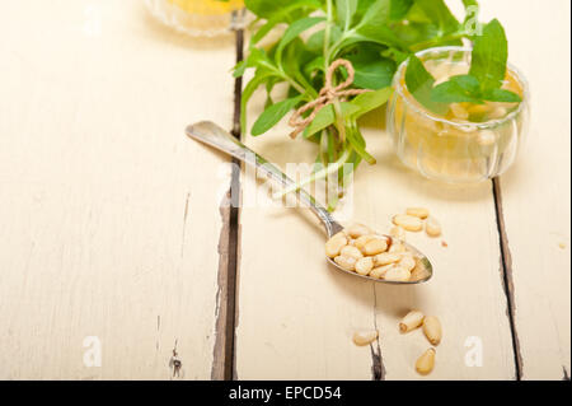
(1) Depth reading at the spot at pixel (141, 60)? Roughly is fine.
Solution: 60 centimeters
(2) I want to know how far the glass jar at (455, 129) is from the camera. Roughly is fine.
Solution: 51 centimeters
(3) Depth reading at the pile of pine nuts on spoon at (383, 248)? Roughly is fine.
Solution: 50 centimeters
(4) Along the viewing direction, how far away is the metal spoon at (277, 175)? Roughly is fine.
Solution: 53 centimeters
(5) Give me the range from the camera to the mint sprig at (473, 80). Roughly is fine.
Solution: 50 centimeters
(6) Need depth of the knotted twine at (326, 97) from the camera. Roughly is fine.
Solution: 53 centimeters
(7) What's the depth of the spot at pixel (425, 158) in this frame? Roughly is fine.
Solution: 53 centimeters
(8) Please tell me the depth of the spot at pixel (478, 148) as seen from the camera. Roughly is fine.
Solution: 52 centimeters
